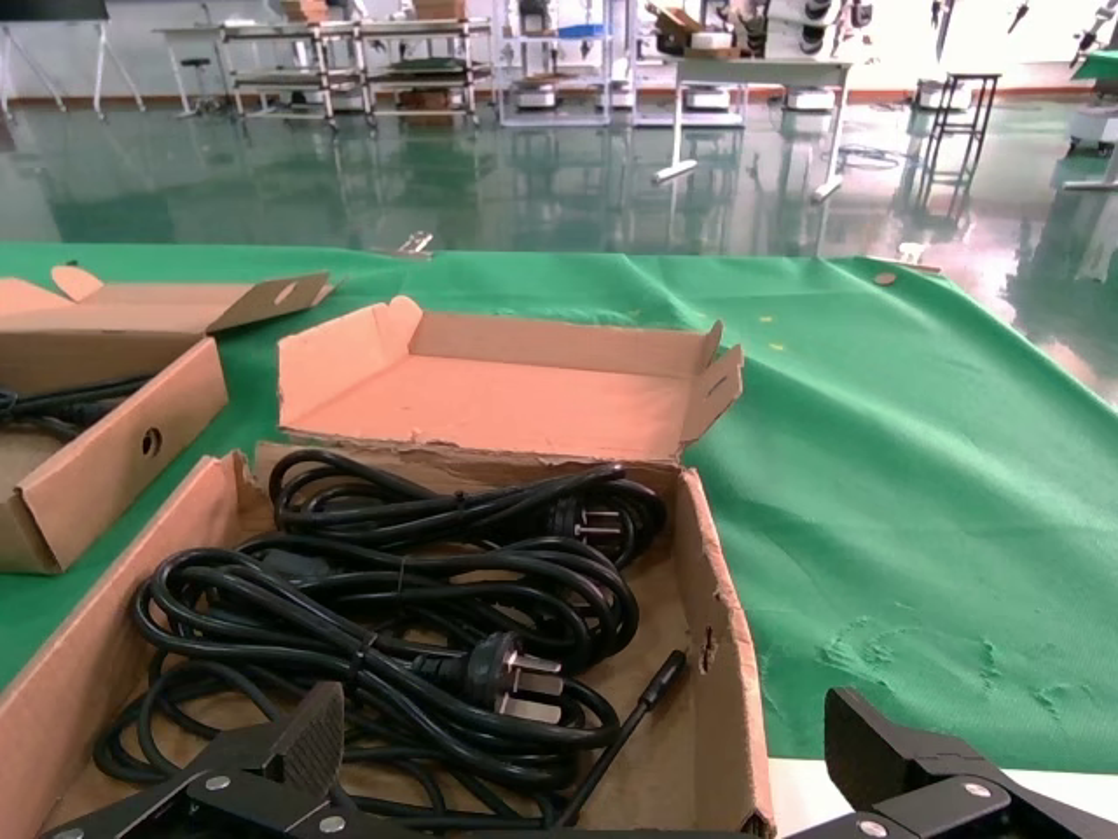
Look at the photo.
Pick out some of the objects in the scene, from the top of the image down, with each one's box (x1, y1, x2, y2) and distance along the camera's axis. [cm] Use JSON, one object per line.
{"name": "metal shelf rack", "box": [494, 0, 613, 128], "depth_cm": 413.0}
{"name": "metal shelf rack", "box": [625, 0, 748, 128], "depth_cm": 389.8}
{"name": "whiteboard stand", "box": [93, 21, 147, 119], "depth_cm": 473.5}
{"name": "metal shelf rack", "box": [220, 21, 372, 129], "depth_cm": 431.7}
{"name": "white folding table", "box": [152, 24, 225, 117], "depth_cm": 449.1}
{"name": "white folding table", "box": [653, 58, 854, 201], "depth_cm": 262.4}
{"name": "black stool", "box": [929, 73, 1001, 171], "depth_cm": 382.9}
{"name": "brown cardboard box", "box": [398, 89, 454, 128], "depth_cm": 442.0}
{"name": "green tablecloth", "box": [0, 245, 1118, 773], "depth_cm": 37.6}
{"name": "brown cardboard box", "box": [0, 266, 330, 573], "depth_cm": 33.6}
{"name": "brown cardboard box", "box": [0, 297, 774, 839], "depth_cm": 45.0}
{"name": "black power cable", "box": [0, 376, 150, 440], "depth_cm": 45.5}
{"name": "black power cable", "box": [94, 451, 683, 832], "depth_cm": 29.7}

